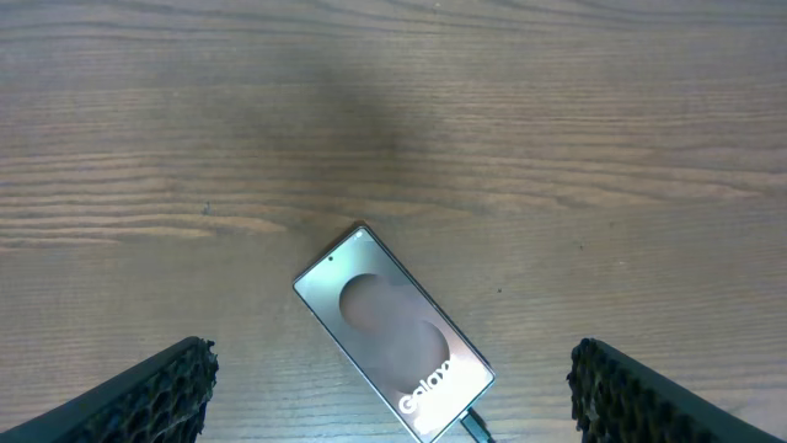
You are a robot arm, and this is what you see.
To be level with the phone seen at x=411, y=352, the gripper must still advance 16.5 cm.
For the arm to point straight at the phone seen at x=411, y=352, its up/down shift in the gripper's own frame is 15.8 cm down.
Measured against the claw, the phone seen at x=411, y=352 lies right.
